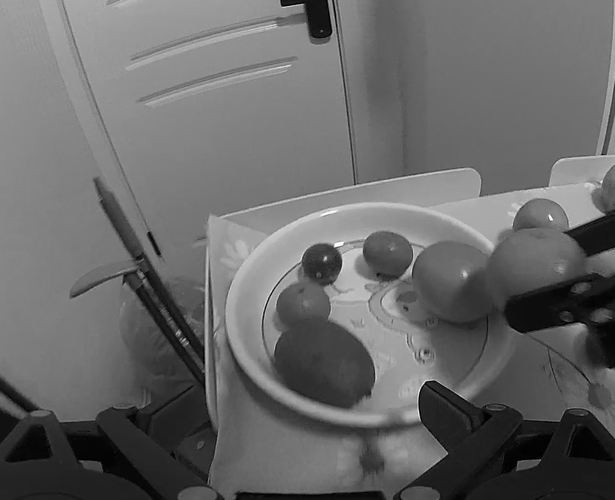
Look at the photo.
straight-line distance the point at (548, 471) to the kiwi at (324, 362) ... 0.150 metres
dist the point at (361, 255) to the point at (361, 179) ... 1.070 metres
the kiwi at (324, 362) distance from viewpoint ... 0.198 metres
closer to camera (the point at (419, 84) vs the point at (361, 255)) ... the point at (361, 255)
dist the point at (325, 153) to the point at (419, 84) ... 0.399 metres
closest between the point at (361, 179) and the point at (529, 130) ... the point at (529, 130)
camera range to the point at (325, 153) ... 1.258 metres
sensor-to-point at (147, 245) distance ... 1.310 metres
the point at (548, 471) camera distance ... 0.055 metres
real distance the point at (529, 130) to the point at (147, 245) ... 1.244 metres
